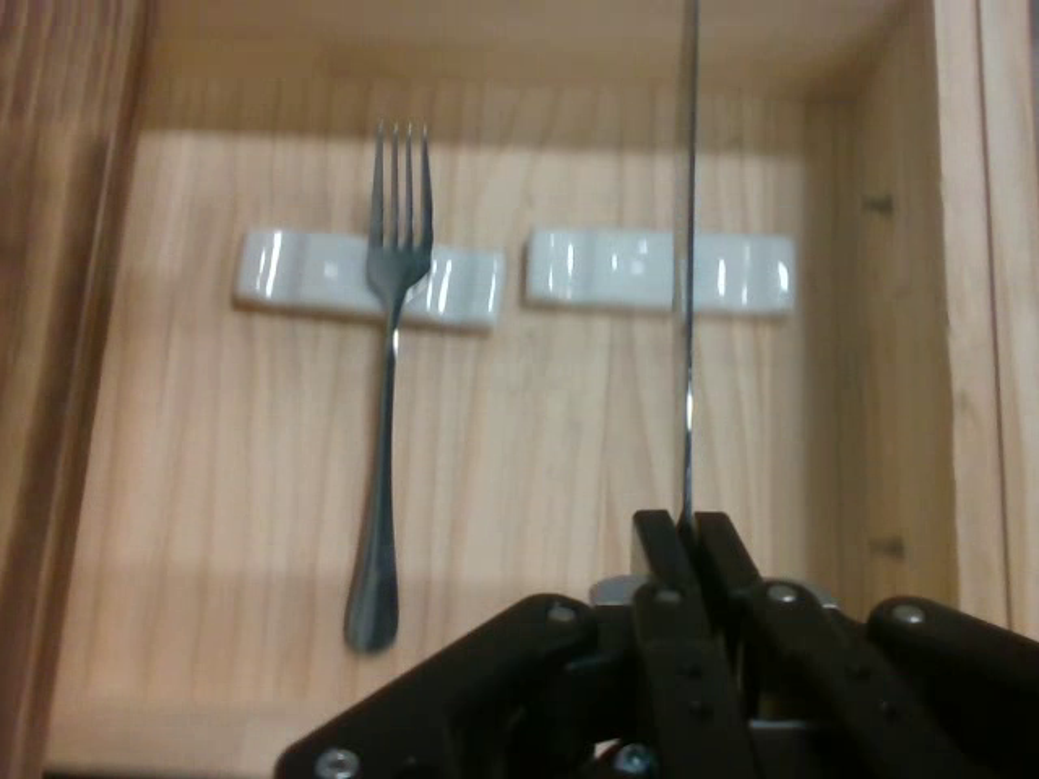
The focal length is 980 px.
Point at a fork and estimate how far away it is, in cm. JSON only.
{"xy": [398, 260], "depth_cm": 42.1}
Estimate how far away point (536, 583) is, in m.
0.397
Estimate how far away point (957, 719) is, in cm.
12.5
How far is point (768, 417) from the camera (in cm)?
41.2
